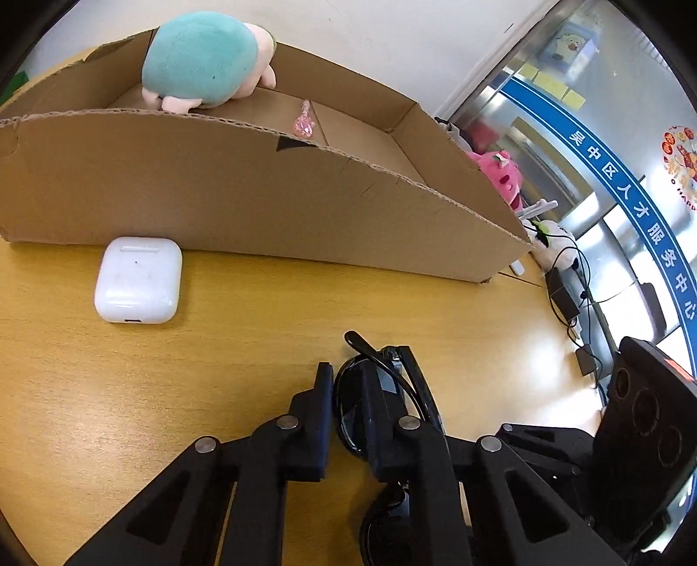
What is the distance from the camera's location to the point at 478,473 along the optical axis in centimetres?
5.7

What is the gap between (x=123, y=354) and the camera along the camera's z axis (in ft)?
0.282

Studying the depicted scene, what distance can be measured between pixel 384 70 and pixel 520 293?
2.822ft

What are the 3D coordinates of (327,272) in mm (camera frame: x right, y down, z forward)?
(-12, -17, 171)

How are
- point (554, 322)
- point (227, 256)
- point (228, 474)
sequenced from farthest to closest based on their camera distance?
1. point (554, 322)
2. point (227, 256)
3. point (228, 474)

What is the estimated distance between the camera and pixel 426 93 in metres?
0.772

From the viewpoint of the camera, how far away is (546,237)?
1.693 ft

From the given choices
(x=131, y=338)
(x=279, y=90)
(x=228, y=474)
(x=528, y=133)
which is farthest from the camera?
(x=528, y=133)

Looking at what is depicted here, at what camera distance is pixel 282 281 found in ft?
0.493

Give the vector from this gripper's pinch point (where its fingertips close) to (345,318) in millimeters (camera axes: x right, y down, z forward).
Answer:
(0, -23, 30)

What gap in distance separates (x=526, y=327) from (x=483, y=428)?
8.34 inches

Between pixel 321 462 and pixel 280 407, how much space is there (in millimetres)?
55

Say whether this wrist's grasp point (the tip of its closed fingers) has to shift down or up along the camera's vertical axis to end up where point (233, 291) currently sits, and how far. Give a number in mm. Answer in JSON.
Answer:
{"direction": "up", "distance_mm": 39}

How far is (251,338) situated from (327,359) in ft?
0.137

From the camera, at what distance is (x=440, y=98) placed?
31.31 inches

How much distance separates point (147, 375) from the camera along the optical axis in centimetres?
8.9

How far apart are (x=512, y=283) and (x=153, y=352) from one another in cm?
44.0

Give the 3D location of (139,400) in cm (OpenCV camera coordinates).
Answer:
(-8.6, 4.2, 8.1)

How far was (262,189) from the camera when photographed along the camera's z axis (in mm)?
100

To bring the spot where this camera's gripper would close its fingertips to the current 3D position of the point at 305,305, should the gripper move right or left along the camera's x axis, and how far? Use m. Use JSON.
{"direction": "left", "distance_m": 0.023}

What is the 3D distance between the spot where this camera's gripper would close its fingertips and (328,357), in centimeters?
1.4

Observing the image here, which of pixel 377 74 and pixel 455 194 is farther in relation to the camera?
pixel 377 74

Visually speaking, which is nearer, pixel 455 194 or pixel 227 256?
pixel 227 256

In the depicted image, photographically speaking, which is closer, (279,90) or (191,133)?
(191,133)

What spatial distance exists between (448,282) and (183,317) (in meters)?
0.225

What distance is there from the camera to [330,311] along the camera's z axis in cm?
15.7

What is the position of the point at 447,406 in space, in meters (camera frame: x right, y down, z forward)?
(0.070, 0.074, 0.165)
